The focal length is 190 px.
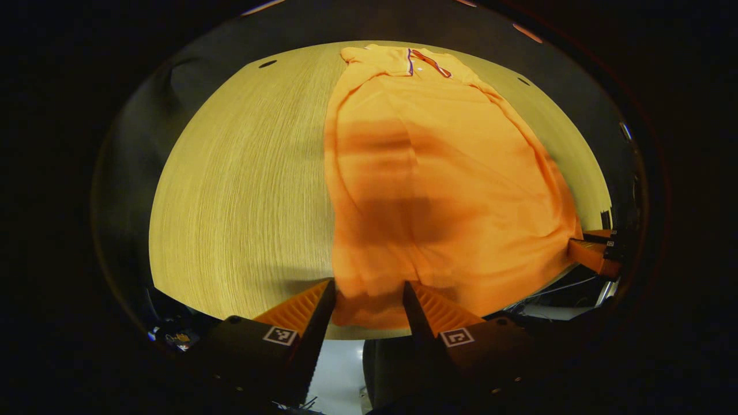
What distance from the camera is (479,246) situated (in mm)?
139

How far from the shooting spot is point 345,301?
0.132 meters

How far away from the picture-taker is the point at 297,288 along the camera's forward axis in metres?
0.134

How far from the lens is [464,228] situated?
0.476 ft

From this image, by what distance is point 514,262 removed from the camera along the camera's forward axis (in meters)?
0.134

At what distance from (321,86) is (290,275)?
0.967ft

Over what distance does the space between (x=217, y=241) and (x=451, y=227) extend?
0.231 meters

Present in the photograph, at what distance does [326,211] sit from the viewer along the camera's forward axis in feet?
0.506

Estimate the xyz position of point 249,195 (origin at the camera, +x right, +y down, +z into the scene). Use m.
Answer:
(-0.122, -0.018, 0.161)

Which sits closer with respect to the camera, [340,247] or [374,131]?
[340,247]

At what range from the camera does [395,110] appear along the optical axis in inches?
7.49

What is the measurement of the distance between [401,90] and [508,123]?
0.567ft

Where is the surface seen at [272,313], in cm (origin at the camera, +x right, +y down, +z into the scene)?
(-5.9, 7.1, 8.6)

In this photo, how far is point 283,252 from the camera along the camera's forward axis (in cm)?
14.3

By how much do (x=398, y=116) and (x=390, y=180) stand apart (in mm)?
98

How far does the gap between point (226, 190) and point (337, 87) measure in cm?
21.6

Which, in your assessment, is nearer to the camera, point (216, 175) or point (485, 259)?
point (485, 259)

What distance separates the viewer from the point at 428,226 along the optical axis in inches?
5.79

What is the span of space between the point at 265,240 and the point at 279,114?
0.189 m

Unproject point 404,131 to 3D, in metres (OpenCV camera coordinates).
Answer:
(0.038, -0.097, 0.178)
